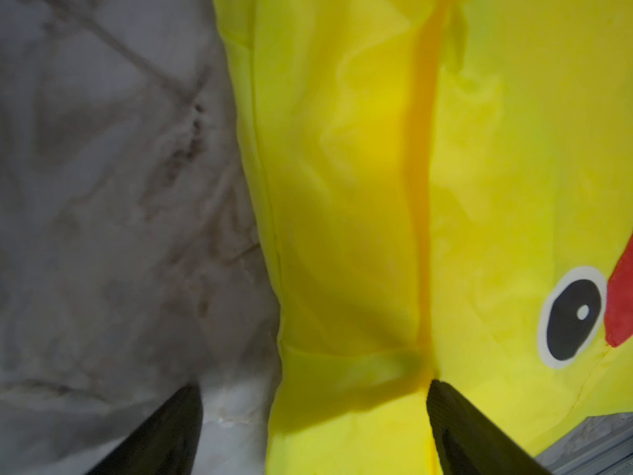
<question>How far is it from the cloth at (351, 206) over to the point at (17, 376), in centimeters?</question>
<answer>10.6</answer>
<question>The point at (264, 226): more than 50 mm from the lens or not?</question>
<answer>yes</answer>
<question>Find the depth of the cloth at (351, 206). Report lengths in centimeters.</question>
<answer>7.4</answer>
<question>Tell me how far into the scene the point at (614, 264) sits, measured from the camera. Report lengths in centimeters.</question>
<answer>12.2</answer>
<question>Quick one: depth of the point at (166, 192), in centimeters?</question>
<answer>7.4</answer>
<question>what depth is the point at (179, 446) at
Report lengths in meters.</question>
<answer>0.078</answer>
